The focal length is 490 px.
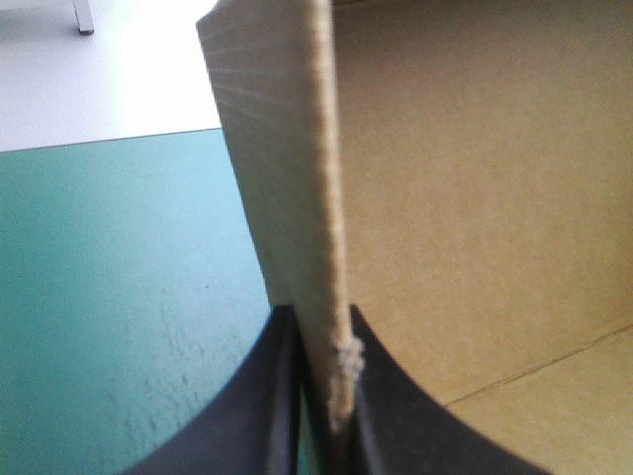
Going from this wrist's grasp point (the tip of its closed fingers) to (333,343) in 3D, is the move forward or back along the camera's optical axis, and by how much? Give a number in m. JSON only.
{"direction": "back", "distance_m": 0.035}

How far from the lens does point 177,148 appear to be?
493 mm

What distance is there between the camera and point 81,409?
352mm

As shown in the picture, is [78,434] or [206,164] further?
[206,164]

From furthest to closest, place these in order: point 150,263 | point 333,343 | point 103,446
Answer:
point 150,263 > point 103,446 > point 333,343

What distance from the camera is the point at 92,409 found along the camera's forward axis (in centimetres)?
35.3

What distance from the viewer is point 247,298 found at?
42.2cm

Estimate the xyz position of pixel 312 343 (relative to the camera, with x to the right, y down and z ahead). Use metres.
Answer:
(0.000, 0.026, 0.098)

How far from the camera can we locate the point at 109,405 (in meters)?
0.356

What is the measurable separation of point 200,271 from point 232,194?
0.290 feet

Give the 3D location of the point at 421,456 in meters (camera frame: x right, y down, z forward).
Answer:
(0.013, 0.030, 0.060)

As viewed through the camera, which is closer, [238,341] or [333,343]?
[333,343]

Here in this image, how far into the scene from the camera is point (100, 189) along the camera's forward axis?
452 mm

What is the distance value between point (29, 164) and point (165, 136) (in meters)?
0.124

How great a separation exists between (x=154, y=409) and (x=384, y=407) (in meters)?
0.333

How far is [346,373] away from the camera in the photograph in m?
0.085

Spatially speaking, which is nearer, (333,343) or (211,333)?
(333,343)

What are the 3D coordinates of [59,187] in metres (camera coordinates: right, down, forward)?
(-0.228, -0.023, 0.445)

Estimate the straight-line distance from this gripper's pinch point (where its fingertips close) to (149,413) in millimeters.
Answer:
290

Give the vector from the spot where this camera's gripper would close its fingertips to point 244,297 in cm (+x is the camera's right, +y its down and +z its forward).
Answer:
(-6.0, 4.1, 30.2)

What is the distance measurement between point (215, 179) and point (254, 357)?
40.5cm

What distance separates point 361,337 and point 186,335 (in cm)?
32.5

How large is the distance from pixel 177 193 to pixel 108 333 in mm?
143

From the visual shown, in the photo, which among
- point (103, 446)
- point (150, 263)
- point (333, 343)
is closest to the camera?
point (333, 343)

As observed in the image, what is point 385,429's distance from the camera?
68mm

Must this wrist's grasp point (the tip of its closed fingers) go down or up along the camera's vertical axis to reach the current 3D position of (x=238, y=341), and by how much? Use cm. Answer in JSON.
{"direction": "down", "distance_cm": 7.4}

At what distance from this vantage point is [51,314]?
1.260 ft
